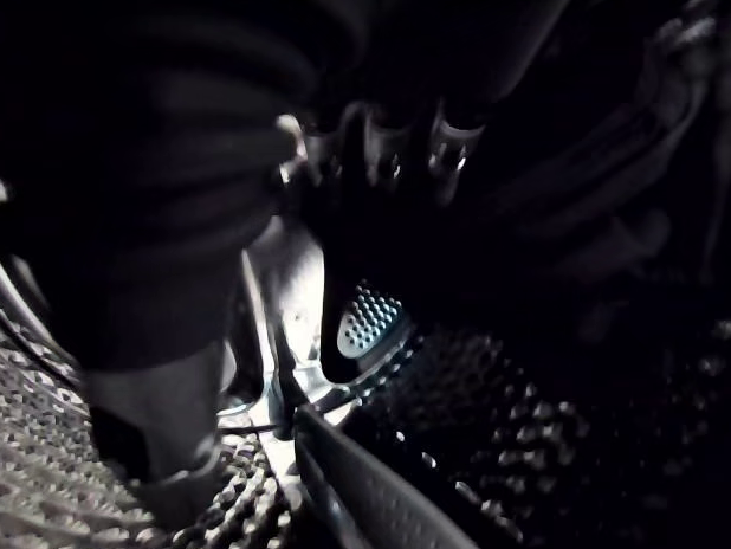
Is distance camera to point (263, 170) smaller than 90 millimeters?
yes
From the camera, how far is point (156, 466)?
Approximately 69 millimeters.
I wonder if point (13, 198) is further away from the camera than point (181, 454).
no
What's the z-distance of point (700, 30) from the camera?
That's 76 millimeters.
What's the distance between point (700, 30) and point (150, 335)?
approx 116 millimeters
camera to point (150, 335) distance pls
Around 60 millimeters.
